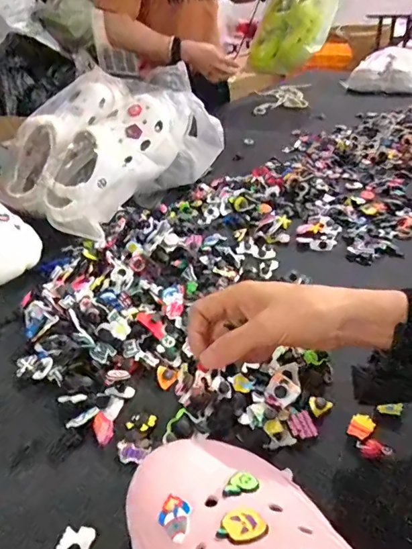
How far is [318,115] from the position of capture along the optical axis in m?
1.207

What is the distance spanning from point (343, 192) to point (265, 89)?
2.630 ft

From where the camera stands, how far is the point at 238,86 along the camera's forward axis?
1.492 metres

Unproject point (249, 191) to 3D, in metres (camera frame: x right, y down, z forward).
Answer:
(0.076, -0.146, 0.772)

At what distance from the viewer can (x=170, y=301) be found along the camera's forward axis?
53.2 centimetres

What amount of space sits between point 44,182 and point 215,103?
757mm

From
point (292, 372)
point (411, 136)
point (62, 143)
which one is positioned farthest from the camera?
point (411, 136)

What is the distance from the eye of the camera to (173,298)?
0.537 meters

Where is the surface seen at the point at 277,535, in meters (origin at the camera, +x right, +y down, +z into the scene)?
(0.039, 0.141, 0.237)

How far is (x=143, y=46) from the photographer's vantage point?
3.723 ft

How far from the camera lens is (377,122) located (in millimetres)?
1067

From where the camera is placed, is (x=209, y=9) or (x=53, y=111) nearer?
(x=53, y=111)

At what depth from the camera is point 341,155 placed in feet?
3.016

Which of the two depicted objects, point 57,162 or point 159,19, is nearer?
point 57,162

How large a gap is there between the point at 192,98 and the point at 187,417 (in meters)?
0.618

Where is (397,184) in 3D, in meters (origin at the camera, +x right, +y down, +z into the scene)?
(0.344, -0.161, 0.787)

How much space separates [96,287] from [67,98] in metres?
0.366

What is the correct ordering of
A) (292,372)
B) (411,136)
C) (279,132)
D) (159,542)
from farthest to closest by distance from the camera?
(279,132) > (411,136) > (292,372) > (159,542)

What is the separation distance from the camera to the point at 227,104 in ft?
4.219

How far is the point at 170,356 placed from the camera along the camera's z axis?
0.474 metres

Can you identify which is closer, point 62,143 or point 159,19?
point 62,143

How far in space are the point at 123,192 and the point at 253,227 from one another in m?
0.213

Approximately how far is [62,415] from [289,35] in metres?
1.129
